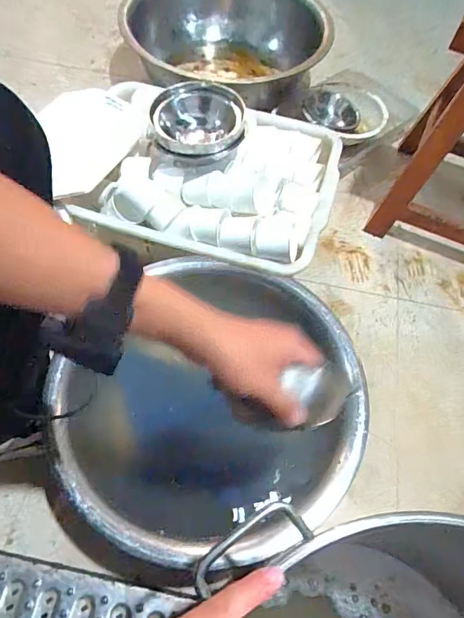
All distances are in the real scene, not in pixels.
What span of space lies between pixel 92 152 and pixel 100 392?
0.575m

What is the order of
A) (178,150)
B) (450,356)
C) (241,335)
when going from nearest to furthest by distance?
(241,335), (178,150), (450,356)

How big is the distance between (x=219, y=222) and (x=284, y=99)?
0.583 m

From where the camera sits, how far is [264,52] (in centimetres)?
132.4

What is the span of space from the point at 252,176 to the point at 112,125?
1.043 ft

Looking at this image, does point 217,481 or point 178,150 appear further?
point 178,150

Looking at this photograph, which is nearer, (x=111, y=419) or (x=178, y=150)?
(x=111, y=419)

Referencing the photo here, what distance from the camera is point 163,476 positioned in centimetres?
62.6

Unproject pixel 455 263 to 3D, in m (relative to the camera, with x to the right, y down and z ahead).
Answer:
(0.513, -0.105, 1.000)

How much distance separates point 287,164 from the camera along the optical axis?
0.858 meters

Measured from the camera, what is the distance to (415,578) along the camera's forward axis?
0.558m

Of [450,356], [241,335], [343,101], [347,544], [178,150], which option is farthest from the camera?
[343,101]

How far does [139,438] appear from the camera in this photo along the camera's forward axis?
63.3cm

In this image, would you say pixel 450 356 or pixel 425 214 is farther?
pixel 425 214

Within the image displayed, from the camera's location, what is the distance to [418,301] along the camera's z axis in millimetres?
927

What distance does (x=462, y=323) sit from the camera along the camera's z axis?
2.960 ft

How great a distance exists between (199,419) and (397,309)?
512mm

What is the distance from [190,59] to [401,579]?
1405 mm

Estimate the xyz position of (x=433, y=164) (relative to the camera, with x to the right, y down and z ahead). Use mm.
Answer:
(411, -295, 888)

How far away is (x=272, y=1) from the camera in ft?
4.043

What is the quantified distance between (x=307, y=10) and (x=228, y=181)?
29.49 inches

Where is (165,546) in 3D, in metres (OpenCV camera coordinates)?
(-0.082, 0.295, 0.541)

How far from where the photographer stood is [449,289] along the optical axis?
950 millimetres
